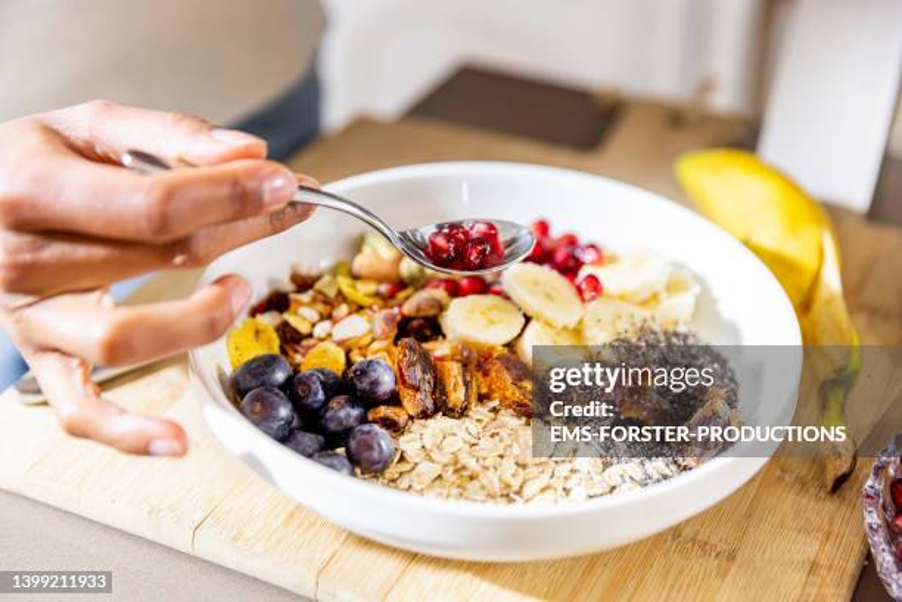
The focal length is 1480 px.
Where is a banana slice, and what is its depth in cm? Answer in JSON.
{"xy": [631, 275], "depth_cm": 55.1}
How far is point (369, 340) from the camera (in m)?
0.525
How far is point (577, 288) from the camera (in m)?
0.551
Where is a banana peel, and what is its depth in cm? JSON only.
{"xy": [793, 264], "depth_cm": 57.6}
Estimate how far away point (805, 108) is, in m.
0.666
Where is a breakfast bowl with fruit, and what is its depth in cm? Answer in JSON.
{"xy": [460, 357], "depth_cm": 51.4}
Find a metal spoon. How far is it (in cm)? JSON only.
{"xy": [401, 239], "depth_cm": 52.7}
